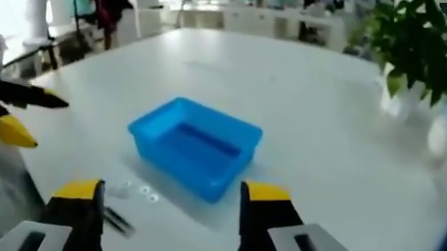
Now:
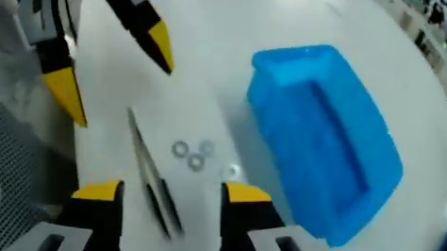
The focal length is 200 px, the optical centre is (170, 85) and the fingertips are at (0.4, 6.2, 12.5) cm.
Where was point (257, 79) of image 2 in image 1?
[138, 138]
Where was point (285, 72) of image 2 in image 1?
[154, 128]
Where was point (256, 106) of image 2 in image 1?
[146, 154]
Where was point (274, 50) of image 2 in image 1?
[140, 118]
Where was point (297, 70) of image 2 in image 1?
[163, 122]
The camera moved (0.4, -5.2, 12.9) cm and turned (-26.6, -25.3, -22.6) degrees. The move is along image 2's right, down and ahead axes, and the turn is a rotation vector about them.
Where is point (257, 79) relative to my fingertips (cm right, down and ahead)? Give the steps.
In image 1: (138, 138)
Lens distortion: small
Without the rotation = (138, 138) rotated by (26.6, 25.3, 22.6) degrees = (228, 46)
Disparity in y = 46 - 79 = -33 px
Pixels from centre = 46 - 85 = -39 px
Depth = (focal length * move down - pixels from centre * move ahead) / disparity = (200 * (-5.2) - (-39) * 12.9) / (-33) = (-1040 - (-503.1)) / (-33) = -536.9 / (-33) = 16.3 cm
Right of the camera: about 7.7 cm
Down from the camera: about -0.5 cm
From the fingertips = (right, down, depth) - fingertips = (7.7, -0.5, 16.3) - (0.4, 6.2, 12.5) = (7.3, -6.7, 3.8) cm
Between the fingers? no
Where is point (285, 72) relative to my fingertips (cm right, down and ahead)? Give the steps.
In image 1: (154, 128)
Lens distortion: too large to triangulate
Depth: about 17.9 cm
Right of the camera: about 11.7 cm
Down from the camera: about -1.4 cm
From the fingertips = (right, down, depth) - fingertips = (11.7, -1.4, 17.9) - (0.4, 6.2, 12.5) = (11.3, -7.6, 5.4) cm
Between the fingers? no
